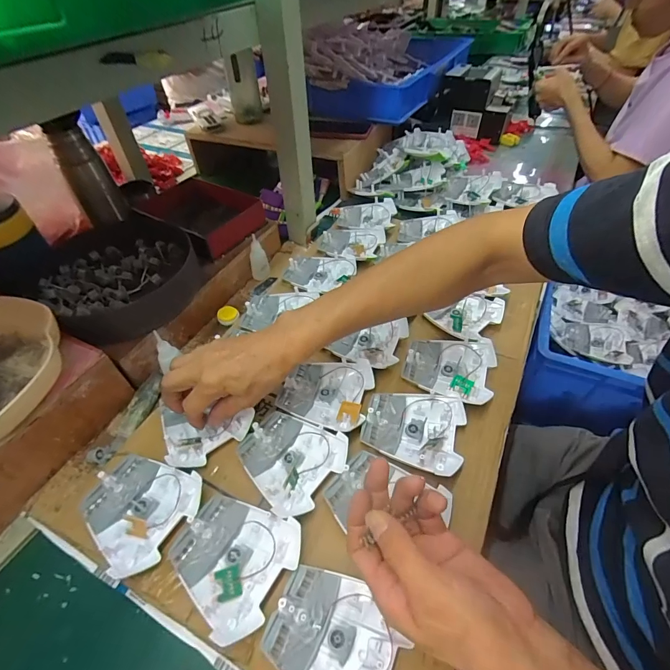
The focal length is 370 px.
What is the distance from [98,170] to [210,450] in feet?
1.447

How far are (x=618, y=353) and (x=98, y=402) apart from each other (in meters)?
0.837

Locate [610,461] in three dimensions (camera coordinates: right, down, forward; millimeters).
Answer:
(346, 159, 463)

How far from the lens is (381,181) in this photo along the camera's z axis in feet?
2.677

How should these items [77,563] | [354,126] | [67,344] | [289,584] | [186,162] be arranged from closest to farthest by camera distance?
[289,584] < [77,563] < [67,344] < [354,126] < [186,162]

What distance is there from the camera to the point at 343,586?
0.323m

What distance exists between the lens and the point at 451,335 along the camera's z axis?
19.98 inches

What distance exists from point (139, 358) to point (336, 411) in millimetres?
264

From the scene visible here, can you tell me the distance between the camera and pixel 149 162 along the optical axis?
88.5 cm

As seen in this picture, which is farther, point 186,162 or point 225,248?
point 186,162

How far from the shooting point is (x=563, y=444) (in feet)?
1.794

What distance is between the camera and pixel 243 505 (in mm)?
373

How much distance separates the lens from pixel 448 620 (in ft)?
0.726

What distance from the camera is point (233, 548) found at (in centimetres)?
34.9

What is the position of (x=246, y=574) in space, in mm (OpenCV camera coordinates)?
(-80, 215, 331)

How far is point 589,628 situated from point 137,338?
1.954 feet

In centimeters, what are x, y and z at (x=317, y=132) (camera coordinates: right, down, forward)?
(-3.8, -44.8, 81.7)

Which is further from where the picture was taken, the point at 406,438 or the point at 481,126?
the point at 481,126

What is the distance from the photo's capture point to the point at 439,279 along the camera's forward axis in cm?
36.8

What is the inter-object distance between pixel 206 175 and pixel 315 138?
0.316 m

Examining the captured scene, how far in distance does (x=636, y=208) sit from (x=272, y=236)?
21.36 inches

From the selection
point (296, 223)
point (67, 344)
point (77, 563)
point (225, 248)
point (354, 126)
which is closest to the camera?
point (77, 563)

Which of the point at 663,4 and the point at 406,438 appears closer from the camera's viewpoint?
the point at 406,438
